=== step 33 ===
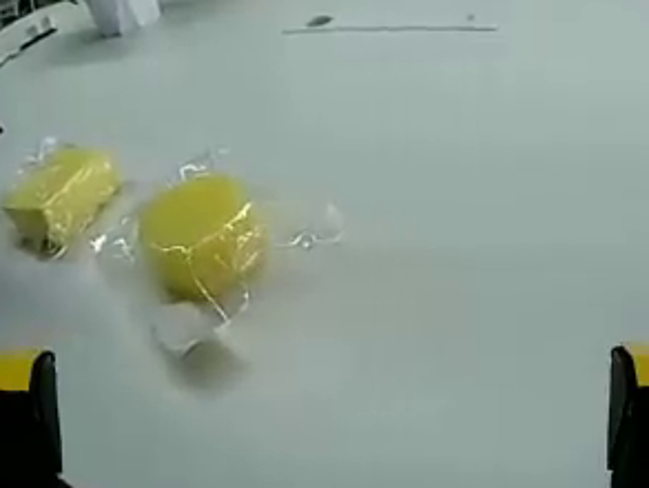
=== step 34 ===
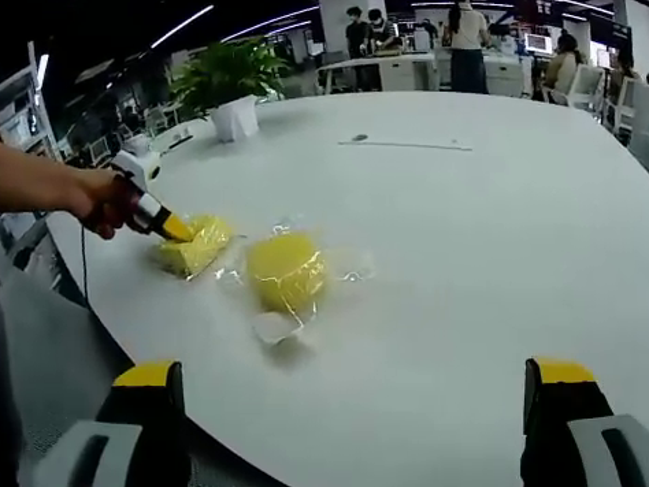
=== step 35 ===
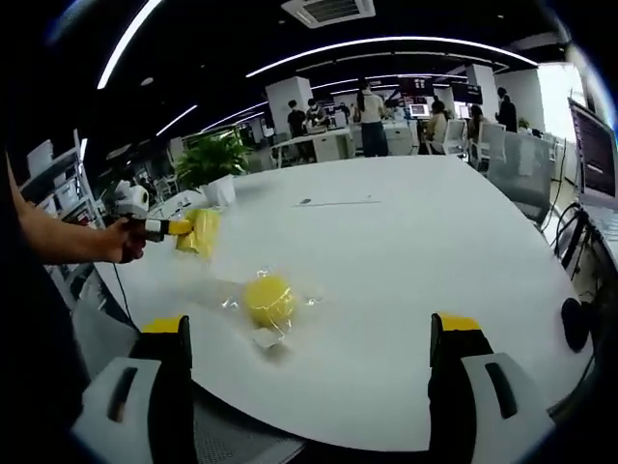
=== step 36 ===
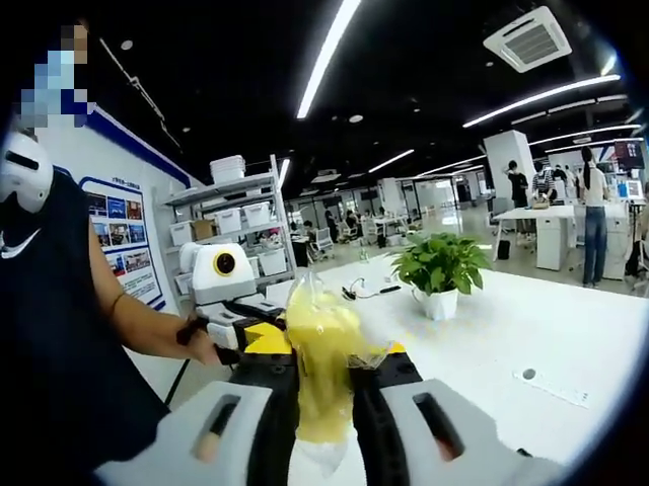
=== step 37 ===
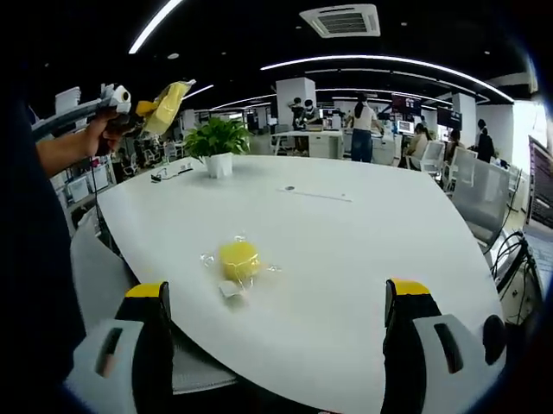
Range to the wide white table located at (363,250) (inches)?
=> 14.4 inches
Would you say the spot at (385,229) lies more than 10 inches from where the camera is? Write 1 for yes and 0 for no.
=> 1
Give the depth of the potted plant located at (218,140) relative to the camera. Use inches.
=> 33.3 inches
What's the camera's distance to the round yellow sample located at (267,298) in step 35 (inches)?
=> 11.2 inches
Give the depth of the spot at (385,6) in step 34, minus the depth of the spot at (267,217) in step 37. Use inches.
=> 166.9 inches
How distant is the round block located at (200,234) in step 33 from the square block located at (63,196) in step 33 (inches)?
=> 6.2 inches
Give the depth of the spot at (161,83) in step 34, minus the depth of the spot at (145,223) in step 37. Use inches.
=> 174.9 inches
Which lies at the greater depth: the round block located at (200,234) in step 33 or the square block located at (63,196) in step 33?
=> the square block
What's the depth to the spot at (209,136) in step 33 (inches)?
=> 17.0 inches
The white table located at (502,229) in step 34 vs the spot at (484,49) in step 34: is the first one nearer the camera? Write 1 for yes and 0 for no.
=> 1
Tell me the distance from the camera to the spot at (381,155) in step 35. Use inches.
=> 104.4 inches
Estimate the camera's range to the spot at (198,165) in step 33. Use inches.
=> 15.6 inches
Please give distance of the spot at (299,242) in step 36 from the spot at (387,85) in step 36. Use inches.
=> 101.8 inches
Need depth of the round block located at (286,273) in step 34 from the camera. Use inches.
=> 10.3 inches
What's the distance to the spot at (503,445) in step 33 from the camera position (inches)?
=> 7.2 inches
